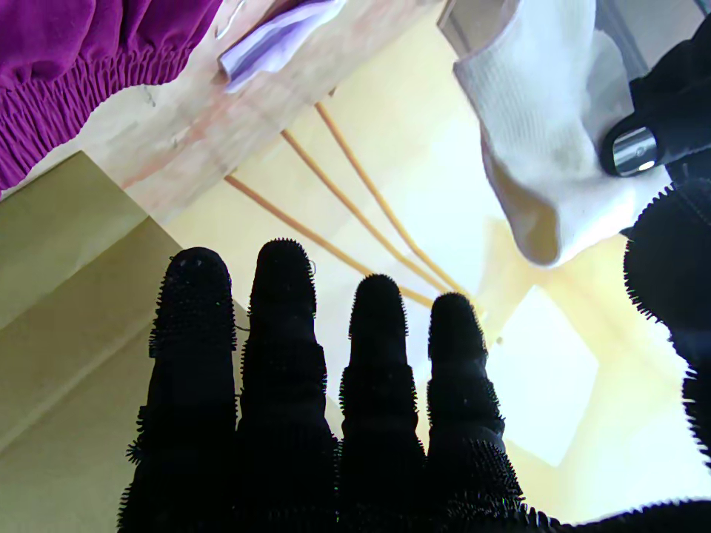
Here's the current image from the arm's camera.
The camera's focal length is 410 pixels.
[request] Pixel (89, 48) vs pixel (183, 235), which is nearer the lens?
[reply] pixel (89, 48)
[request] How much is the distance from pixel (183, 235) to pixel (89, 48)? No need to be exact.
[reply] 36 cm
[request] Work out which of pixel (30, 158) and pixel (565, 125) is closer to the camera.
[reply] pixel (565, 125)
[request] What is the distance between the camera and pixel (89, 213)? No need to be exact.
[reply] 26 cm
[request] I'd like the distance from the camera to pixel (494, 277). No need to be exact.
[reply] 60 cm
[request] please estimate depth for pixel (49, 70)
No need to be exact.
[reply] 17 cm
